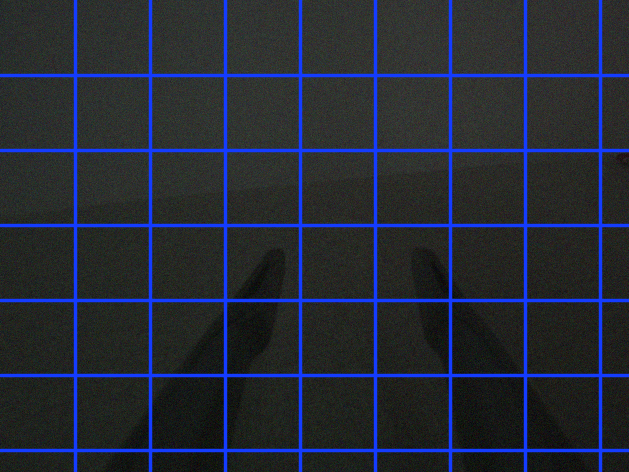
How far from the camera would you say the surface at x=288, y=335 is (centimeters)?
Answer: 13.5
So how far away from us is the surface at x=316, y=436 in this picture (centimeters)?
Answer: 10.0
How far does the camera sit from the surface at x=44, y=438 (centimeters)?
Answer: 10.5
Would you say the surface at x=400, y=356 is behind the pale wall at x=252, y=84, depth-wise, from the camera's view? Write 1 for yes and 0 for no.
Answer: 0
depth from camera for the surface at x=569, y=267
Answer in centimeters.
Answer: 16.8
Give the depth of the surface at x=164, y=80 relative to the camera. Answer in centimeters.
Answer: 39.6
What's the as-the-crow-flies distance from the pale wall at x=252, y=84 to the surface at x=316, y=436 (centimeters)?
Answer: 41.5
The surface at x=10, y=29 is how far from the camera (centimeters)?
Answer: 34.3
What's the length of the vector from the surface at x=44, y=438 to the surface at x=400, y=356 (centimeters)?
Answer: 12.7
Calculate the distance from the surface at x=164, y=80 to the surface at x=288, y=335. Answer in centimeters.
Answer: 38.3
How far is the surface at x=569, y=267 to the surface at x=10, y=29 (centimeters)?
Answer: 54.8
